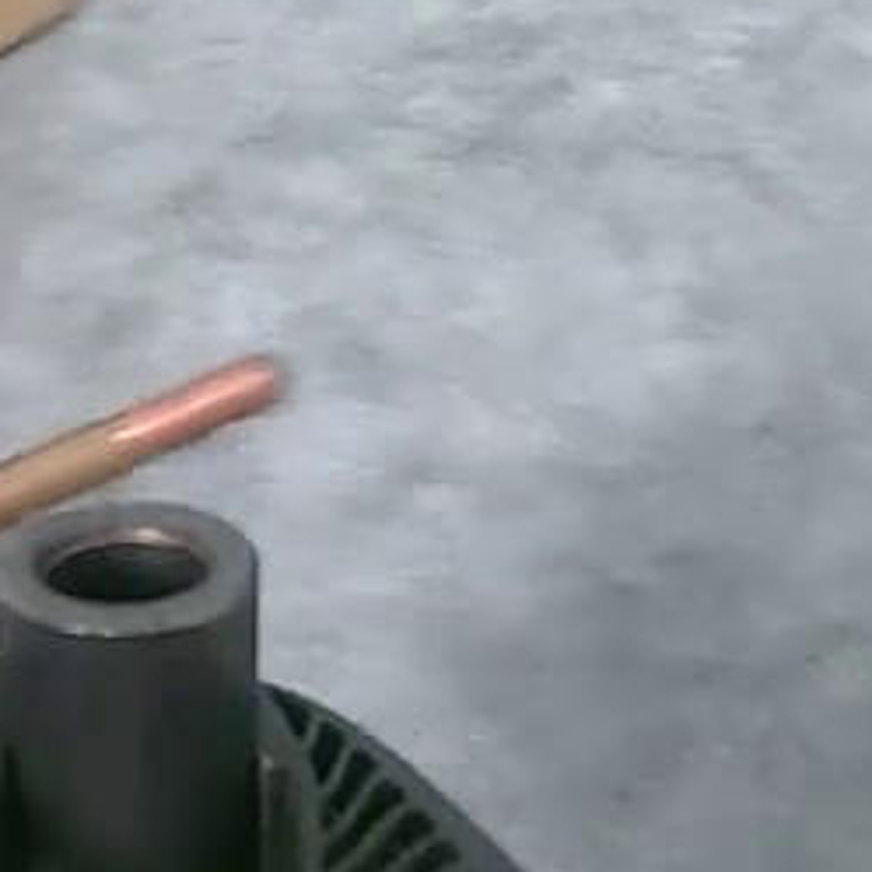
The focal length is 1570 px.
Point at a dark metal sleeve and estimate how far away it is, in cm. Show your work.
Pixel: (124, 681)
Edges: (12, 766), (257, 766)
Size in the image = 257 − 12 = 245 px
True size ≈ 1.8 cm
Distance = focal length × true size ÷ size in the image = 1570 × 1.8 ÷ 245 = 11.5 cm
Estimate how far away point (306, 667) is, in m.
0.248
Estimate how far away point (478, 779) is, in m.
0.235
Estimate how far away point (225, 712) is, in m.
0.115
